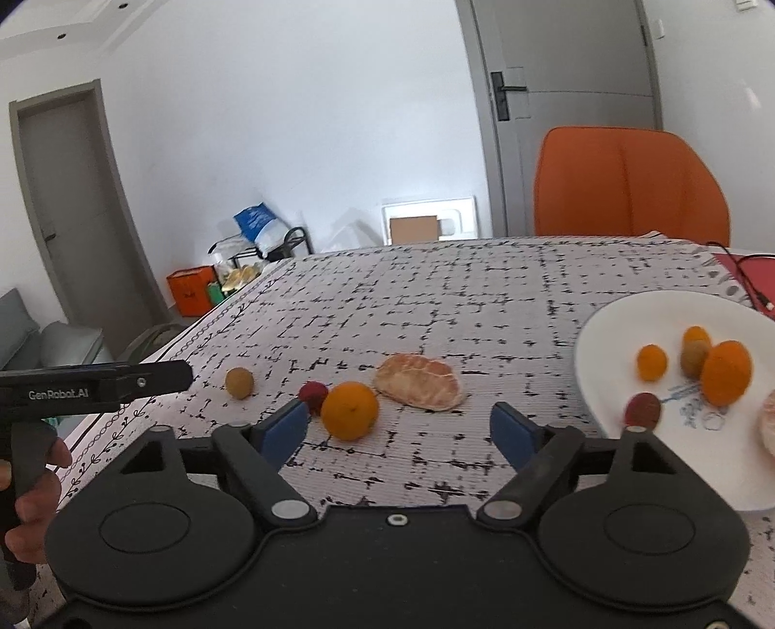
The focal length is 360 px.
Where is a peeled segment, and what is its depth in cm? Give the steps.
Position in the image: (418, 381)
Edge pixels: (414, 406), (427, 357)
Size in pixels = sqrt((427 - 414)^2 + (406 - 357)^2) = 51 px
Real size ≈ 3.6 cm
Depth = focal length * real size / size in pixels = 360 * 3.6 / 51 = 25.4 cm
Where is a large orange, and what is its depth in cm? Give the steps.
Position in the image: (351, 407)
Edge pixels: (325, 398), (374, 423)
Size in pixels = sqrt((374 - 325)^2 + (423 - 398)^2) = 55 px
Real size ≈ 3.5 cm
Depth = focal length * real size / size in pixels = 360 * 3.5 / 55 = 22.9 cm
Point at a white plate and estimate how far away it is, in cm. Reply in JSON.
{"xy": [617, 328], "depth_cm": 23.1}
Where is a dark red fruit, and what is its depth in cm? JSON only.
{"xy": [644, 409], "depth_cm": 16.7}
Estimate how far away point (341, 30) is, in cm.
132.1
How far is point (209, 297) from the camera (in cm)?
220.8
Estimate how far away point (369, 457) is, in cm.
21.6
